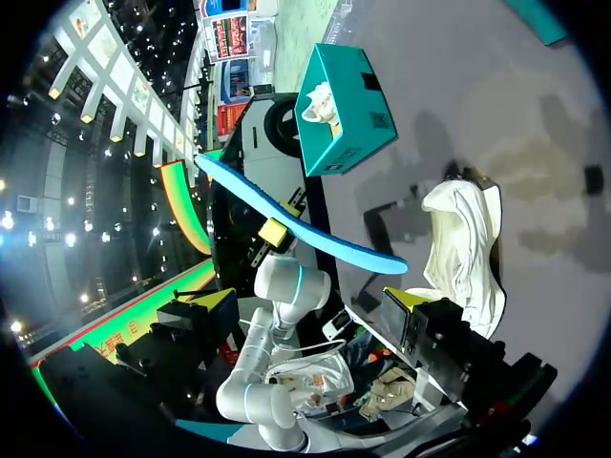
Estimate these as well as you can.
What's the distance from my viewpoint to the surface at (x=176, y=86)?
[A] 5351 millimetres
[B] 25278 millimetres
[C] 11631 millimetres
[D] 2462 millimetres
[A]
What's the distance from my viewpoint to the surface at (x=408, y=347)?
[A] 35 millimetres
[B] 75 millimetres
[C] 17 millimetres
[D] 8 millimetres
[B]
What's the distance from my viewpoint to the surface at (x=232, y=306)?
[A] 97 millimetres
[B] 46 millimetres
[A]
What's the distance from my viewpoint to the surface at (x=180, y=235)?
[A] 3934 millimetres
[B] 1771 millimetres
[C] 2639 millimetres
[D] 5863 millimetres
[D]
